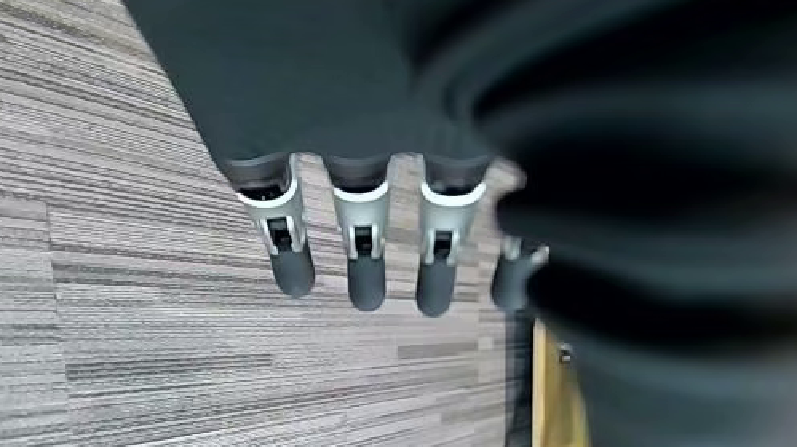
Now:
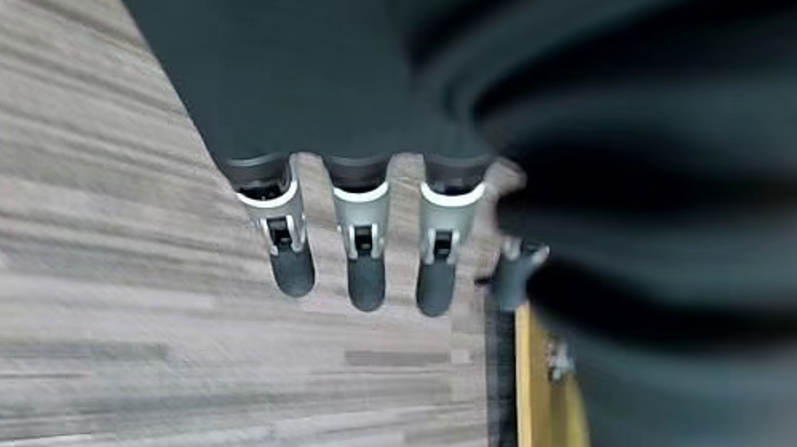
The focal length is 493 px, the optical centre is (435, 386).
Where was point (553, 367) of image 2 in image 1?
[564, 351]
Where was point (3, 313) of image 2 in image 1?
[163, 337]
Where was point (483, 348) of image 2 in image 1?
[503, 335]
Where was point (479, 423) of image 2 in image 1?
[499, 402]
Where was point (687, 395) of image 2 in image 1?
on the gripper
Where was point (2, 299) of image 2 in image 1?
[161, 326]
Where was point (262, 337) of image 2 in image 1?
[338, 341]
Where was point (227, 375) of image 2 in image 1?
[314, 375]
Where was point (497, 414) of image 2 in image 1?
[513, 392]
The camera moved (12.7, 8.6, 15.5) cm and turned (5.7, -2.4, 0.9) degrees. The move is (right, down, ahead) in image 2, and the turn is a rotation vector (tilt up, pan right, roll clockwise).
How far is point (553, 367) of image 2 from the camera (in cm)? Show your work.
Same point in image 1: (564, 351)
Lens distortion: small
Corrected for the turn = (564, 351) rotated by (-5.7, 2.4, -0.9) degrees = (586, 398)
Shift in x = 586 - 553 = 33 px
Pixels from centre = 586 - 435 = 151 px
Depth = (focal length * move right - pixels from centre * move ahead) / shift = (493 * 12.7 - 151 * 15.5) / 33 = (6261.1 - 2340.5) / 33 = 3920.6 / 33 = 118.8 cm
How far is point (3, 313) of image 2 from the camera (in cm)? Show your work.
Same point in image 1: (163, 337)
Lens distortion: small
Corrected for the turn = (163, 337) rotated by (-5.7, 2.4, -0.9) degrees = (190, 391)
Shift in x = 190 - 3 = 187 px
Pixels from centre = 190 - 435 = -245 px
Depth = (focal length * move right - pixels from centre * move ahead) / shift = (493 * 12.7 - (-245) * 15.5) / 187 = (6261.1 - (-3797.5)) / 187 = 10058.6 / 187 = 53.8 cm
